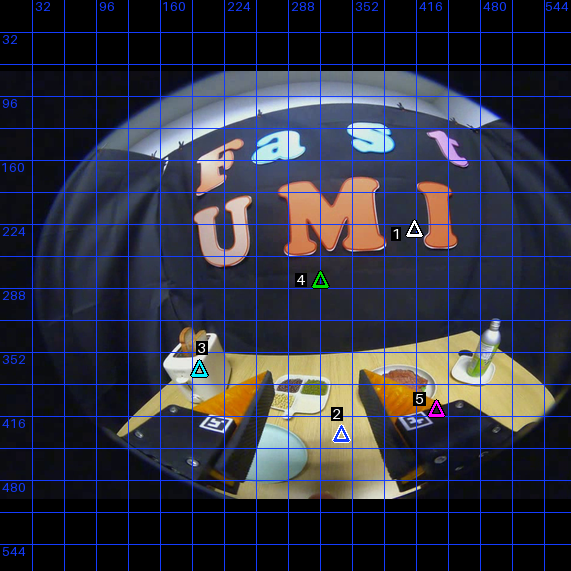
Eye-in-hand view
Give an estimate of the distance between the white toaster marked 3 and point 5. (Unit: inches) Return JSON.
{"answer_in": 19.0}

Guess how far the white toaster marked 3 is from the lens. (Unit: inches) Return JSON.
{"answer_in": 15.9}

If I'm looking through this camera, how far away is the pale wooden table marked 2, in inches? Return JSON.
{"answer_in": 11.3}

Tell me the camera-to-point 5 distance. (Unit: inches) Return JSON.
{"answer_in": 2.1}

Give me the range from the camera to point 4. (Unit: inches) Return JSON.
{"answer_in": 29.2}

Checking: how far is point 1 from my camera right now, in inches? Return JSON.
{"answer_in": 22.8}

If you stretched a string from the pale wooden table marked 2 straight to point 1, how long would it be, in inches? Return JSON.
{"answer_in": 30.5}

